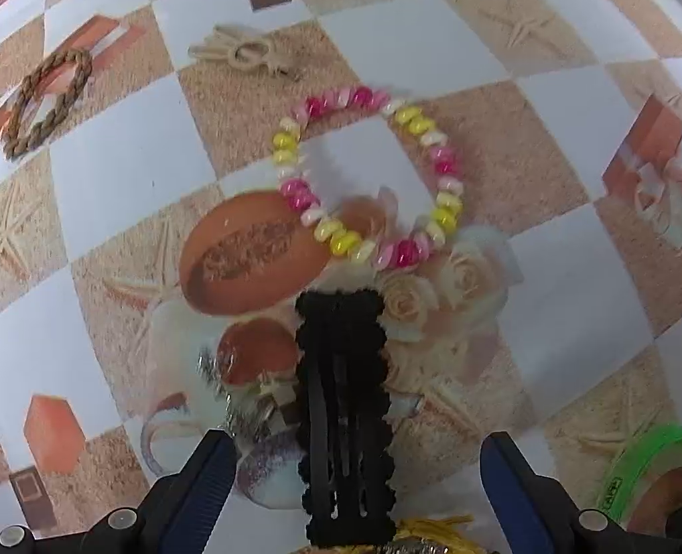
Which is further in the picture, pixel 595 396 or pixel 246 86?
pixel 246 86

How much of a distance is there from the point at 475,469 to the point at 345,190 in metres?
0.106

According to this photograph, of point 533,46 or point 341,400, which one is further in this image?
point 533,46

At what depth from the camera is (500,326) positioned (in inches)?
5.29

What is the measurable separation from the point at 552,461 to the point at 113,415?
0.158 metres

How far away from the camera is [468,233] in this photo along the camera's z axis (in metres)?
0.142

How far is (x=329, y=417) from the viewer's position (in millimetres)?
119

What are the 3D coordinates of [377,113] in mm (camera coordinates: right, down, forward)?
(14, -64, 152)

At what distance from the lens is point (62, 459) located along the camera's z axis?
0.389 ft

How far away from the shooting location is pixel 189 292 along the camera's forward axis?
0.440 feet

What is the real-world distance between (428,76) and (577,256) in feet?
0.311

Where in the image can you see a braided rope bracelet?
[46,101]

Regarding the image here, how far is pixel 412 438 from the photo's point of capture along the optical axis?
12.5 centimetres

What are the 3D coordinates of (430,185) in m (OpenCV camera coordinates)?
(0.032, -0.034, 0.146)

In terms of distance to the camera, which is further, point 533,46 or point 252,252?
point 533,46

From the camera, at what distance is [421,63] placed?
0.522ft

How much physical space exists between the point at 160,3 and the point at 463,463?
0.829 ft

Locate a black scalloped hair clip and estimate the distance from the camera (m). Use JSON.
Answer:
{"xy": [344, 413], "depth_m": 0.120}

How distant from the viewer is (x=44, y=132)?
0.490 feet
